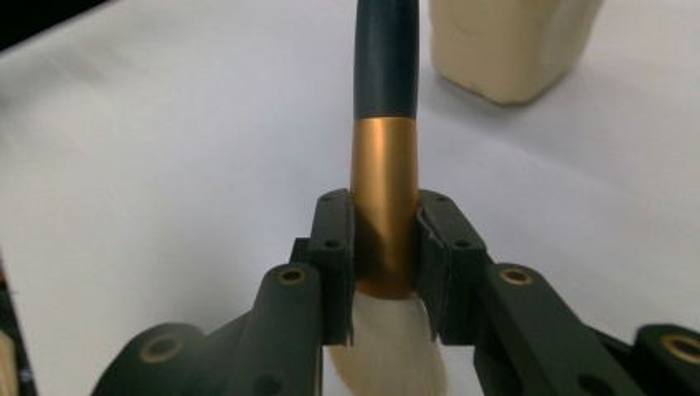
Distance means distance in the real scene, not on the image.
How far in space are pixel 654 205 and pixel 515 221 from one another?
6.6cm

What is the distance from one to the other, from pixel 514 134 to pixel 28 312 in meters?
0.309

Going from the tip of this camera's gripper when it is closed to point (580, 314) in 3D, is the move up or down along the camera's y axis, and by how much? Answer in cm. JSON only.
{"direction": "down", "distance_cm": 4.4}

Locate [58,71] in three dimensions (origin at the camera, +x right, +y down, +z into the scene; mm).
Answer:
(-317, -137, 389)

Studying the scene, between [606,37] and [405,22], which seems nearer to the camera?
[405,22]

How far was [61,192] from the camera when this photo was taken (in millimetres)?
268

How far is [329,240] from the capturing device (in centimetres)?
6.8

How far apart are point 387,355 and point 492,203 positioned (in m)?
0.138

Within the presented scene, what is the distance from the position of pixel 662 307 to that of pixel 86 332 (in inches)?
11.03

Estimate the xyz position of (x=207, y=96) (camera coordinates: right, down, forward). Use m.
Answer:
(-0.122, -0.086, 0.307)

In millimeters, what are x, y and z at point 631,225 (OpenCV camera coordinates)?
(137, 14, 173)

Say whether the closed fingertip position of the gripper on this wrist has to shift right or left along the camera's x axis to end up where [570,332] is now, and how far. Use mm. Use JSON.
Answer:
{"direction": "right", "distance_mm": 23}

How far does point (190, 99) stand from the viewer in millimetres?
308

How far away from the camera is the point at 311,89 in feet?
0.933

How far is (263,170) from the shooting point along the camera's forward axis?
0.792 feet

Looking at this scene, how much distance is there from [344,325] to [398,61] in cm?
5.6

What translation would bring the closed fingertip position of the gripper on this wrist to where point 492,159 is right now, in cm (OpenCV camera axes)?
(7.6, -2.9, 9.9)

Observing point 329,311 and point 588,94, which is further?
point 588,94

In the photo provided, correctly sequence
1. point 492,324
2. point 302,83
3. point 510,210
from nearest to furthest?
point 492,324
point 510,210
point 302,83

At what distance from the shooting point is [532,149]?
21.1 centimetres

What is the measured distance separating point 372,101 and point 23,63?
0.531m

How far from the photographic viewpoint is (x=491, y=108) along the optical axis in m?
0.237

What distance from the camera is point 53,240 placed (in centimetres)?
24.0

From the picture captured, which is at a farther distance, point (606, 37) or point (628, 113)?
point (606, 37)

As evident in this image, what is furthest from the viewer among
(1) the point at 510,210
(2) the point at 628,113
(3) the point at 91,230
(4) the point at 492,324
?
(3) the point at 91,230

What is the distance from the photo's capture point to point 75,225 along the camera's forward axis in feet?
0.804

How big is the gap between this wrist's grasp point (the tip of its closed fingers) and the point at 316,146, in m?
0.143
